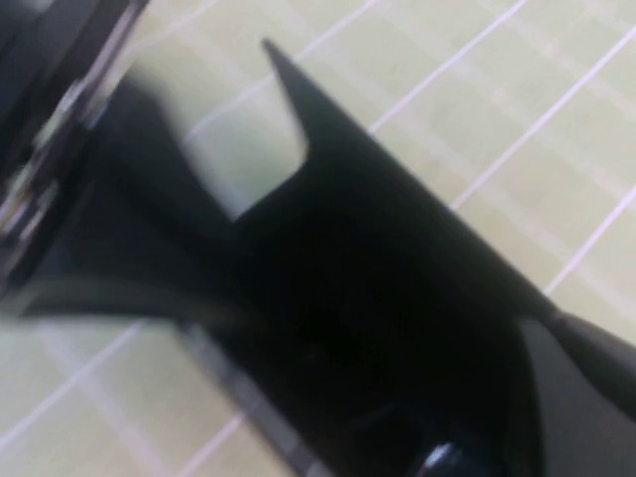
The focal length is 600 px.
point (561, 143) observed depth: 10.3 inches
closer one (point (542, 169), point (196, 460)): Point (196, 460)
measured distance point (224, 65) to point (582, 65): 6.5 inches
